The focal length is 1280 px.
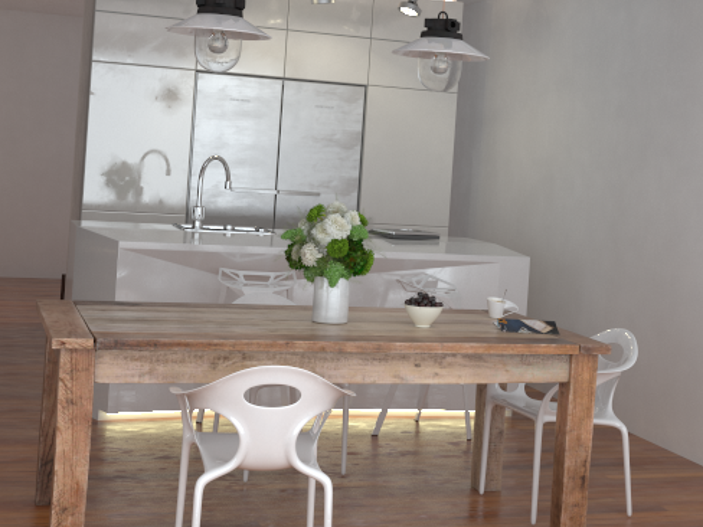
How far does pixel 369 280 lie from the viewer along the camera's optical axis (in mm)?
6597

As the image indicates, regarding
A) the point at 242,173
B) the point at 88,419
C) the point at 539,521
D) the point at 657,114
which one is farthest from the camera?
the point at 242,173

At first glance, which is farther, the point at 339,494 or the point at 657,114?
the point at 657,114

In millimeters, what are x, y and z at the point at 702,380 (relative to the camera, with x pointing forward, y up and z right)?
(5995, -559, 1661)

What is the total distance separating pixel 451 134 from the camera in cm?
860

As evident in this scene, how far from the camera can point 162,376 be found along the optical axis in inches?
163

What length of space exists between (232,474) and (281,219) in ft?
10.3

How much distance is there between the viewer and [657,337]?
641 centimetres

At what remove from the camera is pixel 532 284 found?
7919mm

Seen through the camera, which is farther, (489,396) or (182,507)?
(489,396)

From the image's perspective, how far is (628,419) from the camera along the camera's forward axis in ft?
21.9

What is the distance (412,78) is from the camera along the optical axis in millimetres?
8494

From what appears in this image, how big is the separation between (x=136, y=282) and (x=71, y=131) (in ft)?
21.5

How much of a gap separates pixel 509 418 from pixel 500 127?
238 centimetres

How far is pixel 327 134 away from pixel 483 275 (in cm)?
209

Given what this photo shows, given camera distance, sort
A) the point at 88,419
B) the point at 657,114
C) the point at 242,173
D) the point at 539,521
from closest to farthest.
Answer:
the point at 88,419 → the point at 539,521 → the point at 657,114 → the point at 242,173

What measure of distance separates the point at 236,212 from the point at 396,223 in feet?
3.52

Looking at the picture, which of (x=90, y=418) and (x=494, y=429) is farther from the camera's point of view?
(x=494, y=429)

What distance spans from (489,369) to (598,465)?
168cm

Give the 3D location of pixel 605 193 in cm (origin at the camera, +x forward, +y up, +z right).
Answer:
(700, 38, 141)

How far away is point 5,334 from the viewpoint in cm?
886

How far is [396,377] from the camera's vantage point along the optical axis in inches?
172

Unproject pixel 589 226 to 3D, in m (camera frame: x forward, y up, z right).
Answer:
(7.18, 0.21, 1.35)
